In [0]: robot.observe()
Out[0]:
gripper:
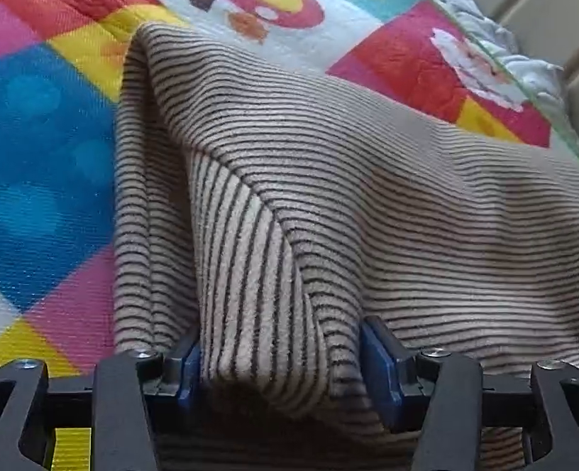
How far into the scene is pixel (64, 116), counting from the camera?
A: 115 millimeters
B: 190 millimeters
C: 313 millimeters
B: 190 millimeters
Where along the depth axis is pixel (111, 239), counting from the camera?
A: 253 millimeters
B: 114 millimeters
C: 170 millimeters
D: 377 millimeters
C: 170 millimeters
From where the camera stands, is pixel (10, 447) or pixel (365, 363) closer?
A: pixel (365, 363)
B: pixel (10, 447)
B: pixel (10, 447)
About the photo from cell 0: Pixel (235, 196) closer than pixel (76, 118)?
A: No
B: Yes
B: Yes
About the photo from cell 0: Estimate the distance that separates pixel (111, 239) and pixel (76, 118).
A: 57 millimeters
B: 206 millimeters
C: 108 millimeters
A: 57 millimeters
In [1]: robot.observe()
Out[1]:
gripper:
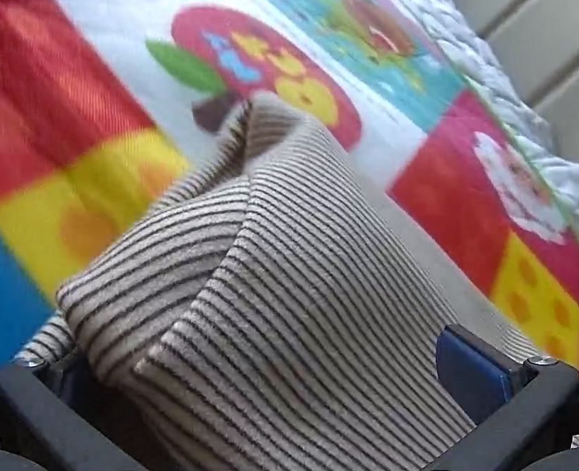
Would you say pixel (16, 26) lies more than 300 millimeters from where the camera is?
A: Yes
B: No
B: No
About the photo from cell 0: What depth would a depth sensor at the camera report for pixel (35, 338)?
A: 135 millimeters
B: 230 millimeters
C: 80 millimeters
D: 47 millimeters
A: 135 millimeters
